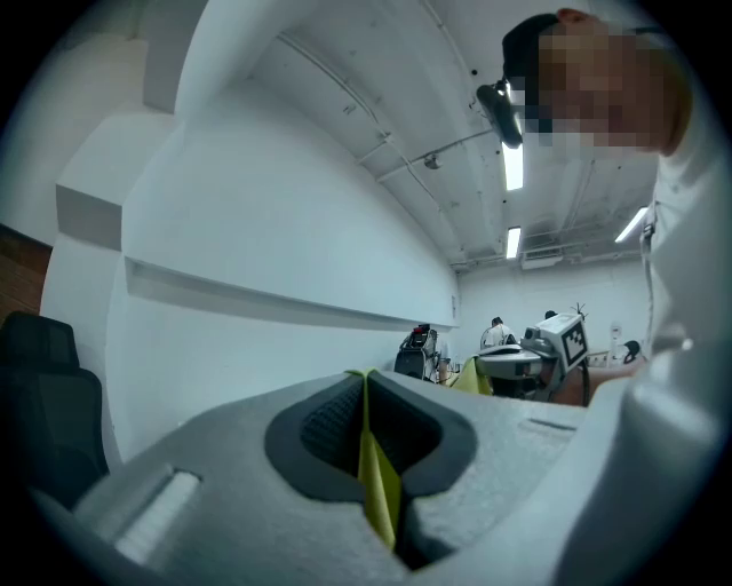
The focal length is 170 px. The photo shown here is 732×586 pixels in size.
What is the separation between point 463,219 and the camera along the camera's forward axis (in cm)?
277.4

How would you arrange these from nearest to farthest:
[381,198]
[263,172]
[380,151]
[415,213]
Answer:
[263,172] → [380,151] → [381,198] → [415,213]

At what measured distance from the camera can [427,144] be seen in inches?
60.39

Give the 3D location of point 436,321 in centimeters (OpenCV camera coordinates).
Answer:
(121.4, 52.3, 282.3)

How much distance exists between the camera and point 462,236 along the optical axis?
3.261 metres

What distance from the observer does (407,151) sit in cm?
165.2

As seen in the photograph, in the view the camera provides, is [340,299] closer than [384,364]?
Yes

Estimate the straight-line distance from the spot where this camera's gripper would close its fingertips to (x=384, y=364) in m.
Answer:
1.898

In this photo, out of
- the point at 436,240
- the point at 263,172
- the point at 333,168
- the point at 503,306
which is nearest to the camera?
the point at 263,172

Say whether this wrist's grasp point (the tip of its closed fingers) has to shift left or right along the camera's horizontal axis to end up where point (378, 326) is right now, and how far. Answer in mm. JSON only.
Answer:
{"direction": "right", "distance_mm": 123}

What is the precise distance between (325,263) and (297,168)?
0.761m

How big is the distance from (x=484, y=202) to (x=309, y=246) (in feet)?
9.272

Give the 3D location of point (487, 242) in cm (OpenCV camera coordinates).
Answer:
(270.7, -108.2, 329.1)

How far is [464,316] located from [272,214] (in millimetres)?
4732

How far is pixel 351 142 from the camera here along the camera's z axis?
145.4 cm

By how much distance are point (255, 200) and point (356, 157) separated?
4.380ft

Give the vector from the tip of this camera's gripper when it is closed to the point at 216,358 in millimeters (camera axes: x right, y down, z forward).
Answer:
(-825, 321, 626)

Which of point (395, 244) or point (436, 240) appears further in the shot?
point (436, 240)

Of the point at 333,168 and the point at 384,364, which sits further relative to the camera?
the point at 384,364

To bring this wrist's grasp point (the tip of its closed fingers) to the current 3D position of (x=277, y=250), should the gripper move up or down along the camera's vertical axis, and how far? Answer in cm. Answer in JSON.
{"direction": "up", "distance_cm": 29.5}

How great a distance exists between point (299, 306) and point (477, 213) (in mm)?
3152

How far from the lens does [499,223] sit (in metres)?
2.701

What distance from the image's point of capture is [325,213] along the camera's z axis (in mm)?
1258

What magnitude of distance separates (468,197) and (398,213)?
122.4 centimetres

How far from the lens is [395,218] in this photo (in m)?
2.136

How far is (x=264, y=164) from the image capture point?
883mm

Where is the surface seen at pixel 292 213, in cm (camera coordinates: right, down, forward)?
(-48.6, -51.3, 103.7)
